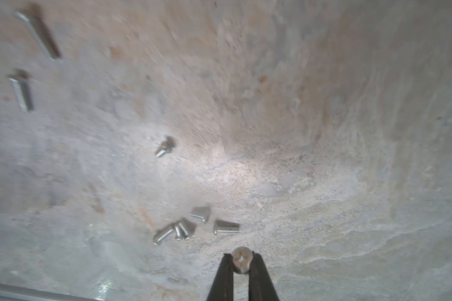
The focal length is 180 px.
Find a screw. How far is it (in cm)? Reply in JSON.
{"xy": [222, 226], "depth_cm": 16.2}
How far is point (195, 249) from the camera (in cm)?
18.0
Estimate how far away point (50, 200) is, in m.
0.161
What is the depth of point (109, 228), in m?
0.172
